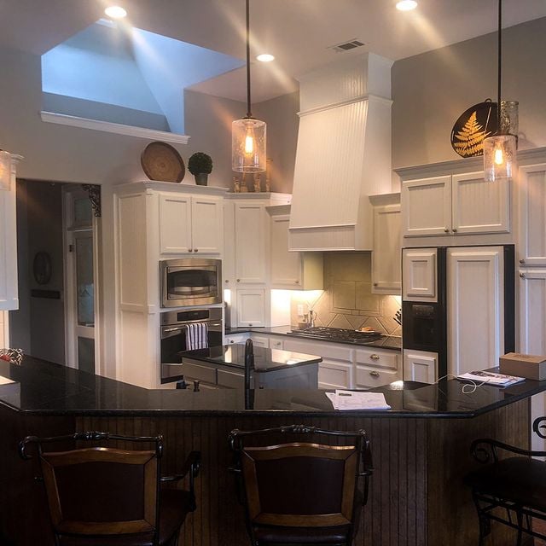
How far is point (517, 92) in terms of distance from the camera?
443cm

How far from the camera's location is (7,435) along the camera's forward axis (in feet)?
9.53

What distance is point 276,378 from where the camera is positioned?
3895mm

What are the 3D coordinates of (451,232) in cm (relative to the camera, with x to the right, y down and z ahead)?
(130, -30, 423)

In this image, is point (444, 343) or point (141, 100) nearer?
point (444, 343)

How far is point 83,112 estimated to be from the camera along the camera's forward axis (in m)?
5.44

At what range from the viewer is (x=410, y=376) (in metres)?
4.51

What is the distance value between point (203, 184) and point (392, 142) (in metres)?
1.83

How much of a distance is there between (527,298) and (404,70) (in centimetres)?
239

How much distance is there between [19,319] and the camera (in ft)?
24.1

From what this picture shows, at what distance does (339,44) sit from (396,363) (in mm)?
2641

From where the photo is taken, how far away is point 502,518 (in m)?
2.77

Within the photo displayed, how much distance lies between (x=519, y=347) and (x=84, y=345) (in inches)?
163

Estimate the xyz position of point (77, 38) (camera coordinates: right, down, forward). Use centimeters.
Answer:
(-183, -219, 544)

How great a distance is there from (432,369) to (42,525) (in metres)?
2.87

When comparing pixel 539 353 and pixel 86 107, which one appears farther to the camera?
pixel 86 107

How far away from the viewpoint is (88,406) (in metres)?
2.44

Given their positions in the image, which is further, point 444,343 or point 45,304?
point 45,304

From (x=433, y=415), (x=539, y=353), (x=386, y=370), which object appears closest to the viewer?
(x=433, y=415)

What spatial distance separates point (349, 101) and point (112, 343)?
10.3ft

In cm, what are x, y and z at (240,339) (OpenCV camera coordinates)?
(-34, 69, 595)

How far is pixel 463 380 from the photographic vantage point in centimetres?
288

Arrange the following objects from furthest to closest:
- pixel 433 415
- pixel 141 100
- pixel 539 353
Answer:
pixel 141 100
pixel 539 353
pixel 433 415
